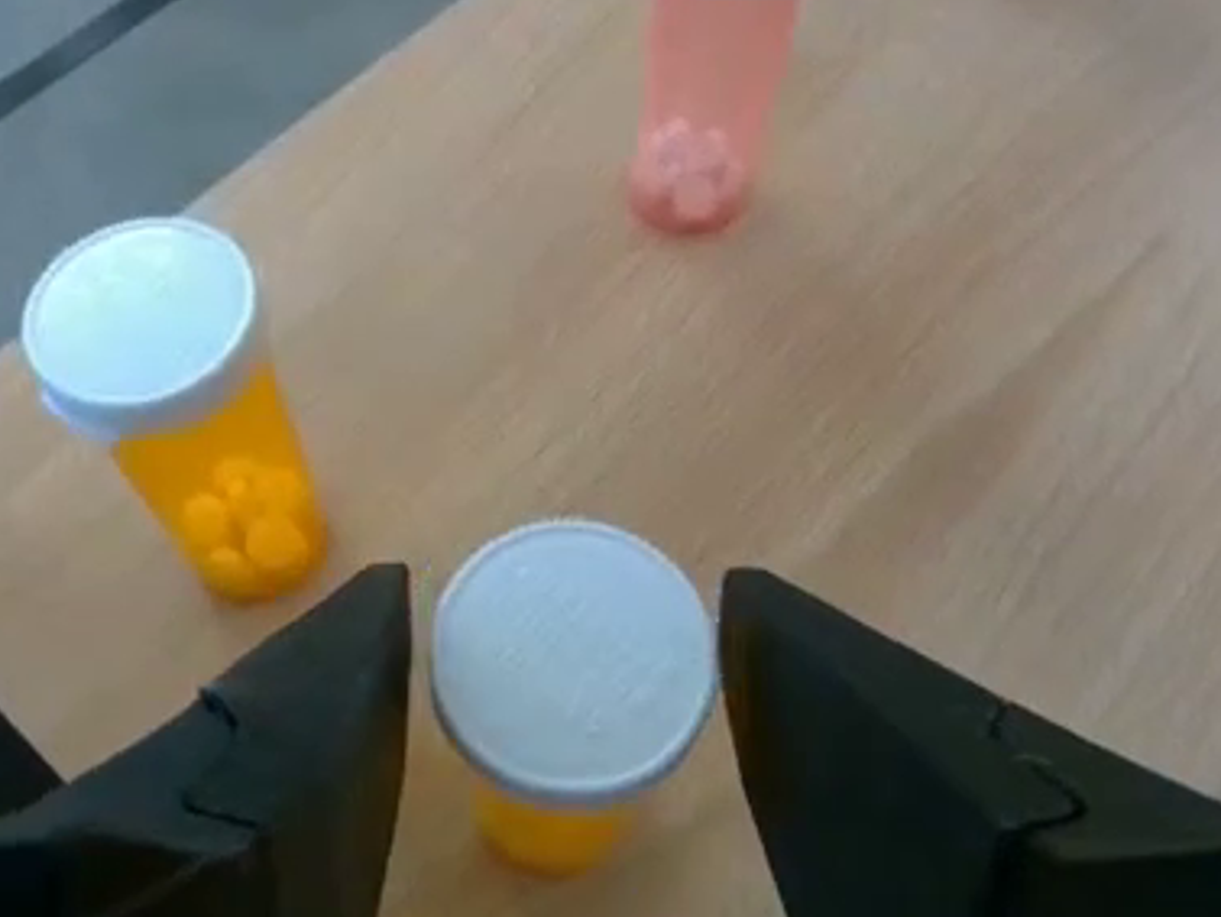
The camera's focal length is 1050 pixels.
grip width for the white cap near (571, 626): 2.5 cm
